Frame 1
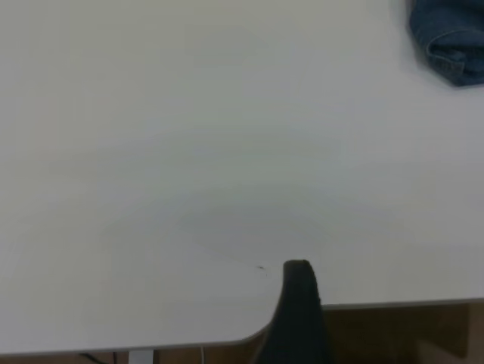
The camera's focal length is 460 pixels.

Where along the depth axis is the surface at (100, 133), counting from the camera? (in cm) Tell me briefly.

I'd say 47.2 cm.

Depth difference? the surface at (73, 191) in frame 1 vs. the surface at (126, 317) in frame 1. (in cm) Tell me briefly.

The surface at (73, 191) in frame 1 is farther by 5.9 cm.

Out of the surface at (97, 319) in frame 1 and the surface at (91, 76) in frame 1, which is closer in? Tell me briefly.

The surface at (97, 319) in frame 1, I think.

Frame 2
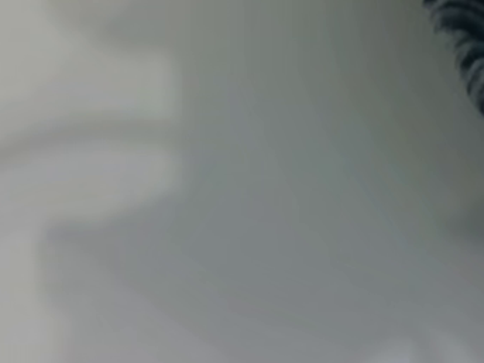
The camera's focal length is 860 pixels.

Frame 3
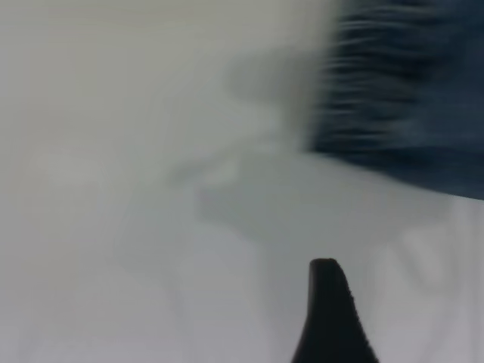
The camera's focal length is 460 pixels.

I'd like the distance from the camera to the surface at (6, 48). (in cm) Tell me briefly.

That's 28.8 cm.

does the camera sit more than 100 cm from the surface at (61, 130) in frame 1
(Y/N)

N

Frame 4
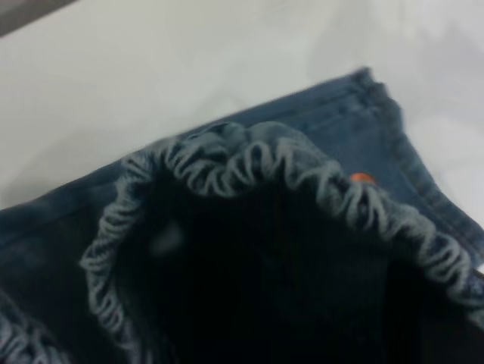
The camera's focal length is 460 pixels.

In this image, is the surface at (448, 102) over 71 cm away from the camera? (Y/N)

N

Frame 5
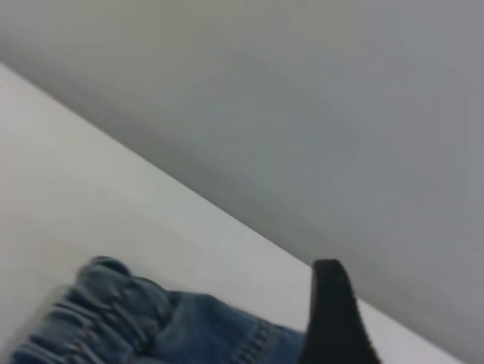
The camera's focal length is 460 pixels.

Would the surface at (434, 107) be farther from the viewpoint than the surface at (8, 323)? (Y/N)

Y

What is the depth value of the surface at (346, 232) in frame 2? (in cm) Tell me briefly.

The depth is 22.8 cm.

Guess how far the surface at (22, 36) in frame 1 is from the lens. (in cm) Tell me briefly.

52.7 cm or so.

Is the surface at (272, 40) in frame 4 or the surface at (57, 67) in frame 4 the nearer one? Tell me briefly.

Should be the surface at (57, 67) in frame 4.

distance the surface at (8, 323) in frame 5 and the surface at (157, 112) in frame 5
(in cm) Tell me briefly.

That's roughly 23.3 cm.

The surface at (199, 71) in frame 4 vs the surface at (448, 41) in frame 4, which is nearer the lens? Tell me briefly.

The closer one is the surface at (199, 71) in frame 4.

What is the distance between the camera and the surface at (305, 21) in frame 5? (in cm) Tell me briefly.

Roughly 33.5 cm from the viewpoint.

